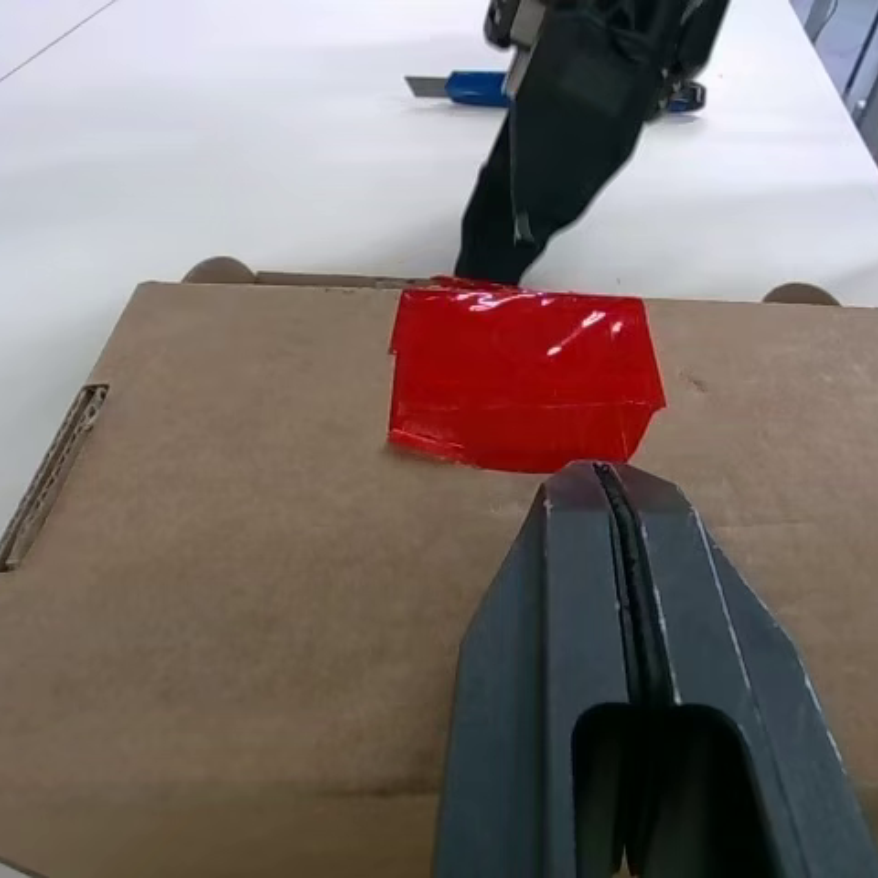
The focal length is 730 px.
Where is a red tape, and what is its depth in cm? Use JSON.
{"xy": [513, 379], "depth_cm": 12.0}
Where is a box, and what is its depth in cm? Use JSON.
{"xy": [224, 604], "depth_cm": 9.2}
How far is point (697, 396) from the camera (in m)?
0.124
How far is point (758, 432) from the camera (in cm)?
12.0
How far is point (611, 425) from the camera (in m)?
0.117
